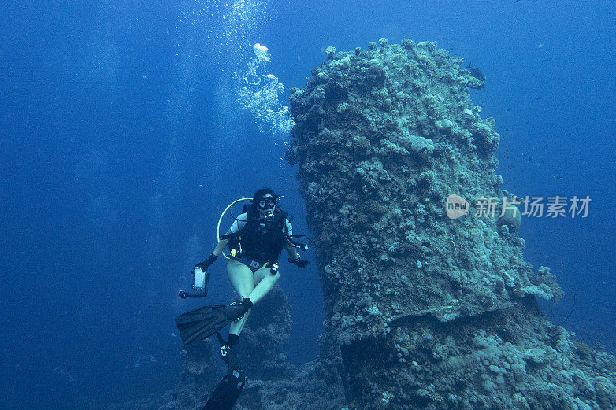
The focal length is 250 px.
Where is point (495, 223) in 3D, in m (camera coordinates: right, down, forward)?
(6.49, 0.62, 8.62)

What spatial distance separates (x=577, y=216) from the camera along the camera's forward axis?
1967 inches

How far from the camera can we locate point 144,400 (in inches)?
678

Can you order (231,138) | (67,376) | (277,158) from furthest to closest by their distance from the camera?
(231,138) → (277,158) → (67,376)

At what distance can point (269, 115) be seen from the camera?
62.9 m

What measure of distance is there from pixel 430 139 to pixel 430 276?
169 inches

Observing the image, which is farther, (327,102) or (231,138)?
(231,138)

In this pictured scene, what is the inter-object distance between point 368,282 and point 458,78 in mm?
10725

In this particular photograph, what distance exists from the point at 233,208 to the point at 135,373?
1009 inches

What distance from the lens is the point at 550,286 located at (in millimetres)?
8442

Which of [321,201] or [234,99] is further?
[234,99]

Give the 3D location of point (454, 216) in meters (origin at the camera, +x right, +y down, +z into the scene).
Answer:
(4.09, 0.31, 6.98)

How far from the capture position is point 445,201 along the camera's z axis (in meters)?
6.93

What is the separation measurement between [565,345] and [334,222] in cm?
559

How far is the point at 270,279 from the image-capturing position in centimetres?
482

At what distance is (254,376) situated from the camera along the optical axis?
430 inches

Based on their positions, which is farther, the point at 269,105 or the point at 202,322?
the point at 269,105

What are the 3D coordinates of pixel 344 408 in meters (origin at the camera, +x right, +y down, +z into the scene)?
(0.66, 3.69, 4.46)

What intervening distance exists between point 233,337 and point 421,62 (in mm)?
11979

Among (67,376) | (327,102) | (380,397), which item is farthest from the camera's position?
(67,376)

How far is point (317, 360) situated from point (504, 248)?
24.8 ft

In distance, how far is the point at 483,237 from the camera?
7.35 m

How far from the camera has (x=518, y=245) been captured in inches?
348
